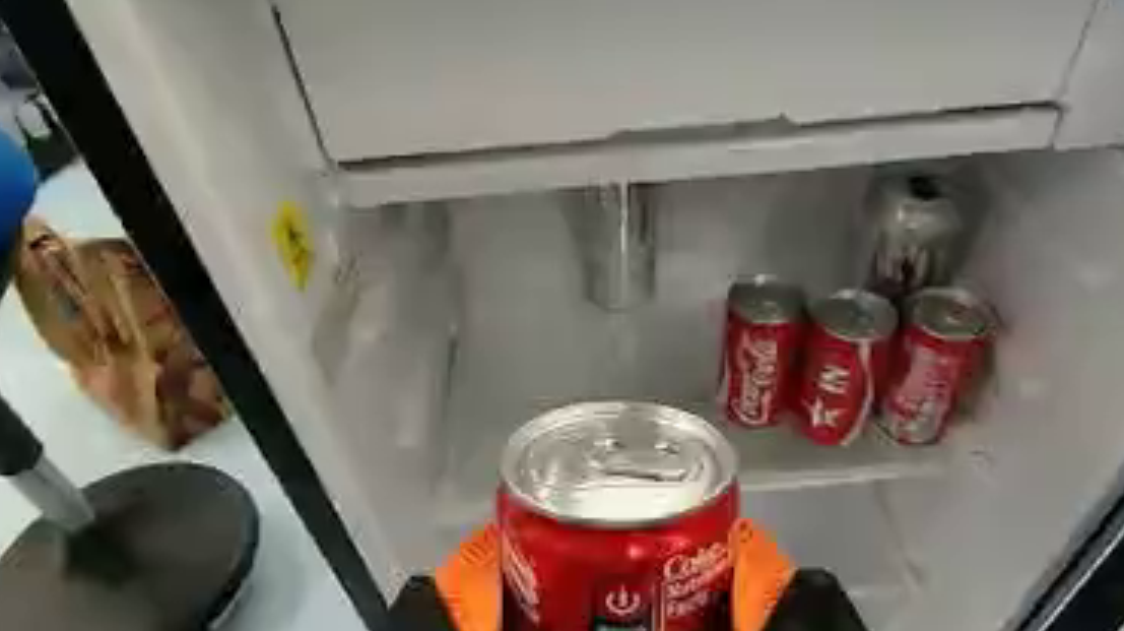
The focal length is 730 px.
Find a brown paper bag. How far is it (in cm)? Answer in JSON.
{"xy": [105, 318], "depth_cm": 101.0}
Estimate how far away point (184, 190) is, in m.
0.238
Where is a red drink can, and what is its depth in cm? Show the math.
Pixel: (842, 367)
Edges: (831, 442), (858, 292)
Span in pixels = √((858 − 831)² + (442 − 292)²) = 152 px
Actual span ≈ 10.6 cm
Depth = focal length × actual span / span in pixels = 730 × 10.6 / 152 = 50.9 cm
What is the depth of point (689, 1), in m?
0.280
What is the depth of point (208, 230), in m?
0.249
